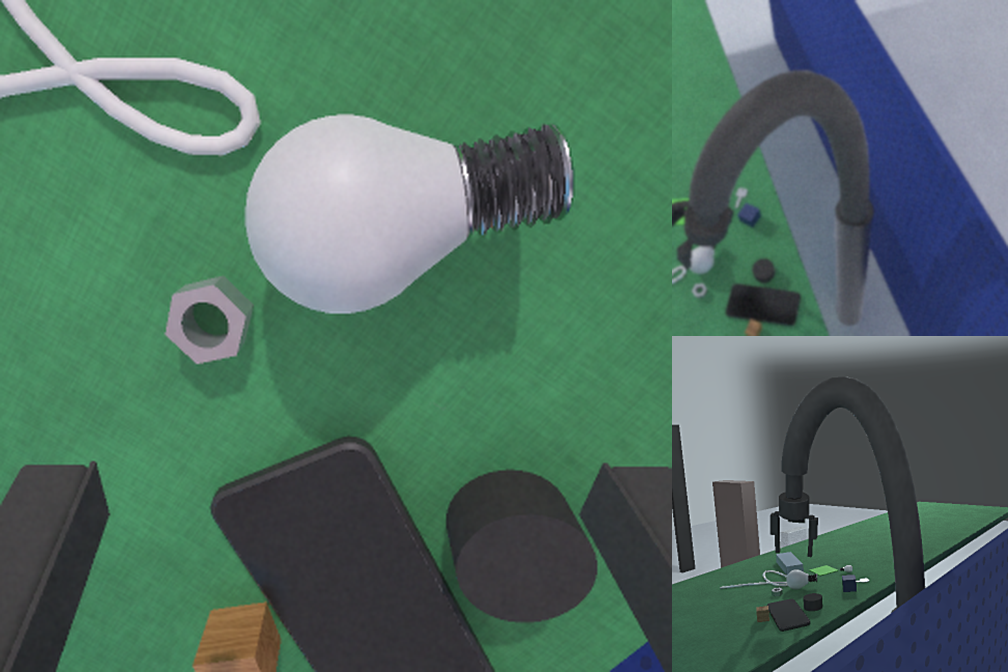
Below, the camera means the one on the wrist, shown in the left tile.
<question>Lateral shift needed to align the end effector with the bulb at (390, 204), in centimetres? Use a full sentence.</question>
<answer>The arm's lateral step to align the jaws with the bulb at (390, 204) is 1.5 centimetres to the right.</answer>
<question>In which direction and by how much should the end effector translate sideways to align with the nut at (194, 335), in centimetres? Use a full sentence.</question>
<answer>Seen from the wrist camera, the nut at (194, 335) is offset from the fingertips by 4.3 centimetres to the left.</answer>
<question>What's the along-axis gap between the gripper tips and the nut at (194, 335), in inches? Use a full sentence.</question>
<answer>Depth-wise, along the approach, the nut at (194, 335) lies in front of the fingers by 4.0 inches.</answer>
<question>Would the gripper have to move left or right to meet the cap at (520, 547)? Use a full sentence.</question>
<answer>From the hand's current position, the cap at (520, 547) is to the right.</answer>
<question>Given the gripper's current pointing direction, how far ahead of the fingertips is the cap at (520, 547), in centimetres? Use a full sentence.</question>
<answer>Looking down the gripper's axis, the fingertips are behind the cap at (520, 547) by 5.5 centimetres.</answer>
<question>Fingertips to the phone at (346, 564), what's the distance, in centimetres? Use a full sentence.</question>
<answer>The straight-line distance between the gripper tips and the phone at (346, 564) is 14.8 centimetres.</answer>
